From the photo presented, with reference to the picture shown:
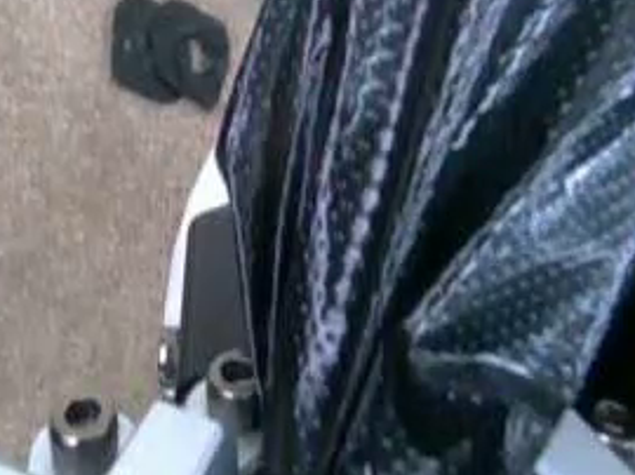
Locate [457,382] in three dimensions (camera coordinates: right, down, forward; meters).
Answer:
(0.014, 0.011, 0.078)

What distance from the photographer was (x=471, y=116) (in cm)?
7.5

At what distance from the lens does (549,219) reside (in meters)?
0.075

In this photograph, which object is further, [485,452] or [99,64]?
[99,64]

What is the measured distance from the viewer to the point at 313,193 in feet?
0.277

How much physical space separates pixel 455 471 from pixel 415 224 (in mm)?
19

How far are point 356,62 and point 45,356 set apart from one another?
1.252ft

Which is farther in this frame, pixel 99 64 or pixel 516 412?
pixel 99 64

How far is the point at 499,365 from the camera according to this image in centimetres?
7.7

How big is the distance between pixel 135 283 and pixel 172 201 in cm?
5.3

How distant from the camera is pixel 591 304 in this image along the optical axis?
0.077m

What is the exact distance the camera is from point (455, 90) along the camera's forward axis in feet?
0.246

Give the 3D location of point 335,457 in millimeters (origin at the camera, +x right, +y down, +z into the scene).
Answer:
(2, 17, 81)

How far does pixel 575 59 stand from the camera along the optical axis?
0.074m

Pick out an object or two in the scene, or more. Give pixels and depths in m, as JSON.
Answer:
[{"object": "garbage bag", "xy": [492, 95], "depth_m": 0.075}]

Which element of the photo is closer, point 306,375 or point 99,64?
point 306,375

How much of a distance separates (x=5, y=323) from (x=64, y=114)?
0.109m

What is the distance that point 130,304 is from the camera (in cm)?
46.0
